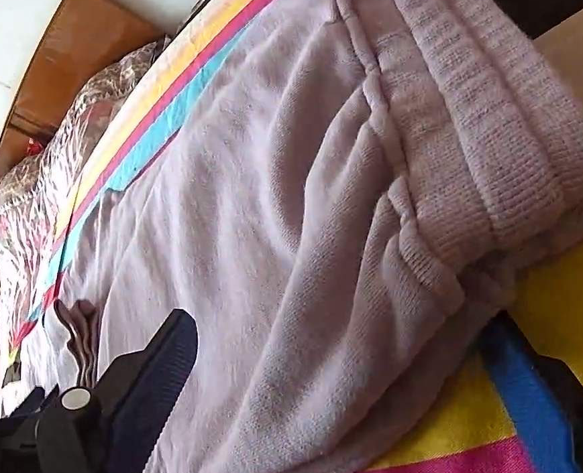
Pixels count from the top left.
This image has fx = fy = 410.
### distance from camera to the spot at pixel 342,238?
In this image, the depth of the spot at pixel 342,238 is roughly 120 mm.

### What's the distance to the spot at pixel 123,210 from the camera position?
In this image, the depth of the spot at pixel 123,210 is roughly 354 mm.

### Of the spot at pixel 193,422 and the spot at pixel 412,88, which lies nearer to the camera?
Of the spot at pixel 193,422 and the spot at pixel 412,88, the camera is closer to the spot at pixel 412,88.

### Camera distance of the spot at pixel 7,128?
Along the camera's viewing axis, the spot at pixel 7,128 is 1636 mm out.

